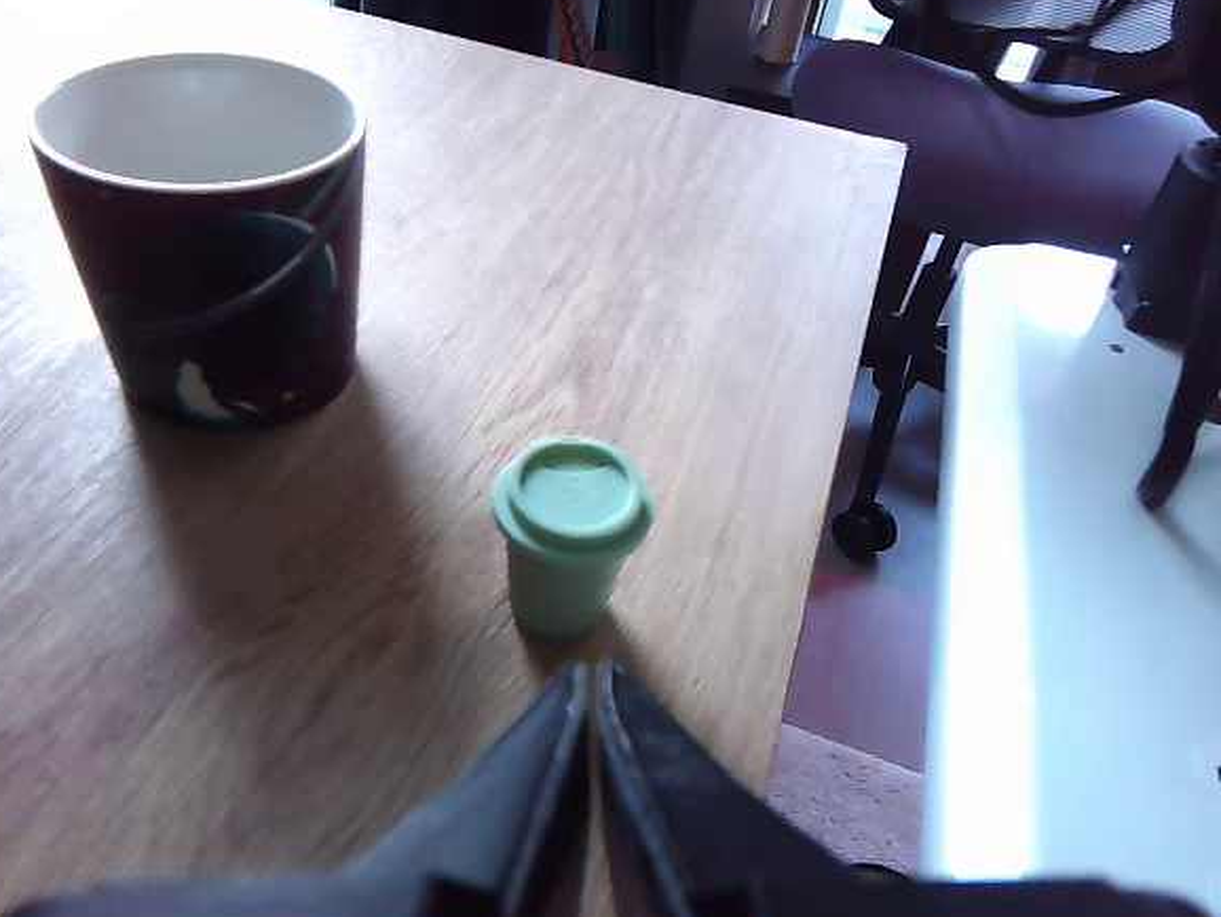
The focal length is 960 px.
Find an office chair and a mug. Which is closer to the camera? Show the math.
Office chair: at (1021, 115), depth ~ 121.4 cm
Mug: at (203, 231), depth ~ 22.7 cm
Compare the depths: 22.7 < 121.4
Closer to the camera: mug
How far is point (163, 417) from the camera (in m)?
0.28
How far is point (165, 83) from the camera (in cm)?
27.4
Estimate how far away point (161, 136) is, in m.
0.28
